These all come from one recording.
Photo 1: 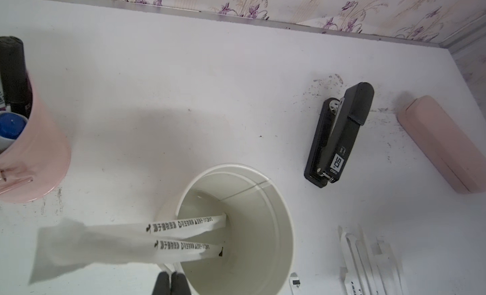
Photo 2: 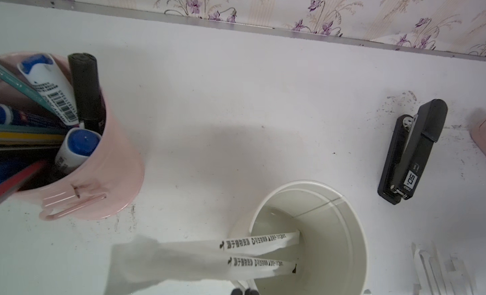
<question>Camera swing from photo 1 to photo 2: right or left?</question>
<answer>Left.</answer>
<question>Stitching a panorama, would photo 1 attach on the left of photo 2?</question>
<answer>No.</answer>
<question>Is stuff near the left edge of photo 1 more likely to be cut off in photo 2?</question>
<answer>No.</answer>
